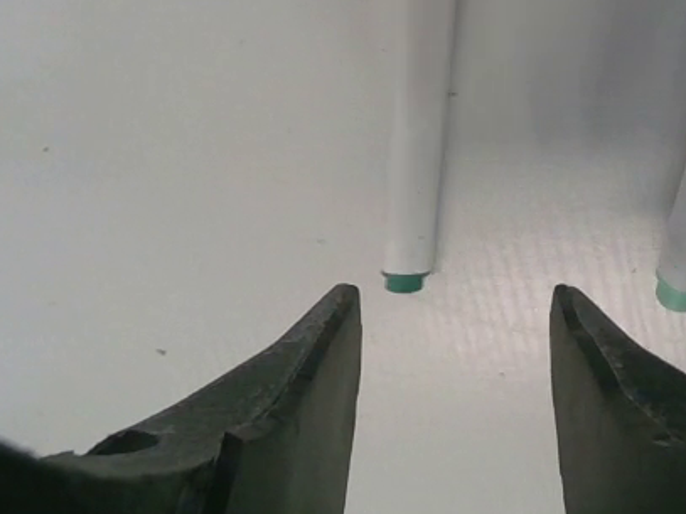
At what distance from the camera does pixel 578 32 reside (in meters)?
0.151

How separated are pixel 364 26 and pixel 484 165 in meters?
0.046

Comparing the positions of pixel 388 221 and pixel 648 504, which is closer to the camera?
pixel 648 504

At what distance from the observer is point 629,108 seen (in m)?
0.151

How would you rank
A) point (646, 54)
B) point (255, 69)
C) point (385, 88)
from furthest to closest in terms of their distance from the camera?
point (255, 69)
point (385, 88)
point (646, 54)

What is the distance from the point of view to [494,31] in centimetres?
16.2

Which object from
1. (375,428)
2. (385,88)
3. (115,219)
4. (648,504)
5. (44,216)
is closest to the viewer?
(648,504)

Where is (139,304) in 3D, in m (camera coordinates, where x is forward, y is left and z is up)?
(0.273, 0.070, -0.016)

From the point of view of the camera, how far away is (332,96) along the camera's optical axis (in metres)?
0.194

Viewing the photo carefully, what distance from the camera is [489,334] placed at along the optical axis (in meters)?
0.194

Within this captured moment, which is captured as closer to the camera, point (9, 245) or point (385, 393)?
point (385, 393)

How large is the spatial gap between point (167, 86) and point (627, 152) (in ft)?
0.455

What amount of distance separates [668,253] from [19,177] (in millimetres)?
232

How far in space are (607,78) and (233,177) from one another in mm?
117

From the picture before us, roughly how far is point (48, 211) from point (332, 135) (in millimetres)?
134

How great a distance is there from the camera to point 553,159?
0.165 meters

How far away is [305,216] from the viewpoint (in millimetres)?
215

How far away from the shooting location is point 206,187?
233mm

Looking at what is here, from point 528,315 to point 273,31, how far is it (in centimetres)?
10.2

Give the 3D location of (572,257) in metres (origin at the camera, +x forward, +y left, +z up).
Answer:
(0.172, -0.056, 0.000)

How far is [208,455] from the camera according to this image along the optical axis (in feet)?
0.236

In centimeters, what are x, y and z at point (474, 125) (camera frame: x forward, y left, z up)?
(17.4, -3.2, 3.2)

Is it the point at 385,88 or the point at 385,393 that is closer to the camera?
the point at 385,88
